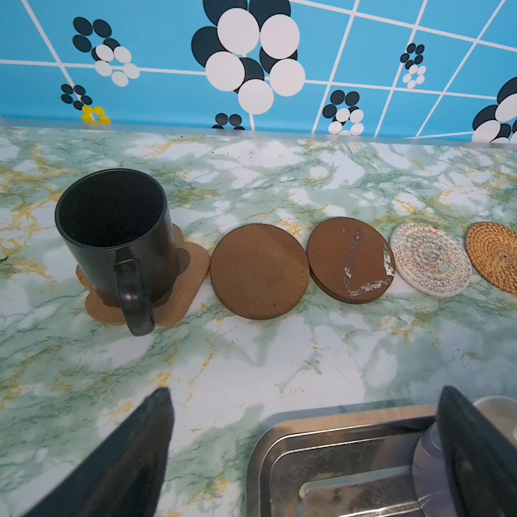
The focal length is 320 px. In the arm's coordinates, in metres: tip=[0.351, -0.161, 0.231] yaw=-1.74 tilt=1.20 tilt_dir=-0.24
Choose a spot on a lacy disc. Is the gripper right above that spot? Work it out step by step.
Lacy disc: pixel (429, 259)
Spot straight below the gripper: (251, 482)
Gap right in the image ≈ 0.203 m
Gap up in the image ≈ 0.211 m
Image right, in the arm's axes = (cos(yaw), sin(yaw)) = (cos(-1.74), sin(-1.74)) = (-0.168, -0.986)
Image up, in the arm's axes = (-sin(yaw), cos(yaw)) = (0.986, -0.168)
Move = gap right × image right + gap up × image up = 0.203 × (-0.168, -0.986) + 0.211 × (0.986, -0.168) = (0.174, -0.236) m
New position = tip + move = (0.351, -0.161) + (0.174, -0.236) = (0.525, -0.397) m
Distance to move = √(0.174² + (-0.236)²) = 0.293 m
Lined up (within 0.02 m)? 0.293 ≥ 0.02, so no
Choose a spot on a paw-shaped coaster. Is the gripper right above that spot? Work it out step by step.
Paw-shaped coaster: pixel (191, 270)
Spot straight below the gripper: (251, 482)
Gap right in the image ≈ -0.081 m
Gap up in the image ≈ 0.170 m
Image right, in the arm's axes = (cos(yaw), sin(yaw)) = (cos(-1.74), sin(-1.74)) = (-0.168, -0.986)
Image up, in the arm's axes = (-sin(yaw), cos(yaw)) = (0.986, -0.168)
Move = gap right × image right + gap up × image up = -0.081 × (-0.168, -0.986) + 0.170 × (0.986, -0.168) = (0.181, 0.051) m
New position = tip + move = (0.351, -0.161) + (0.181, 0.051) = (0.532, -0.110) m
Distance to move = √(0.181² + 0.051²) = 0.188 m
Lined up (within 0.02 m)? 0.188 ≥ 0.02, so no
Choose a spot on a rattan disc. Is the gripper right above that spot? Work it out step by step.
Rattan disc: pixel (504, 257)
Spot straight below the gripper: (251, 482)
Gap right in the image ≈ 0.317 m
Gap up in the image ≈ 0.229 m
Image right, in the arm's axes = (cos(yaw), sin(yaw)) = (cos(-1.74), sin(-1.74)) = (-0.168, -0.986)
Image up, in the arm's axes = (-sin(yaw), cos(yaw)) = (0.986, -0.168)
Move = gap right × image right + gap up × image up = 0.317 × (-0.168, -0.986) + 0.229 × (0.986, -0.168) = (0.173, -0.351) m
New position = tip + move = (0.351, -0.161) + (0.173, -0.351) = (0.524, -0.512) m
Distance to move = √(0.173² + (-0.351)²) = 0.391 m
Lined up (within 0.02 m)? 0.391 ≥ 0.02, so no
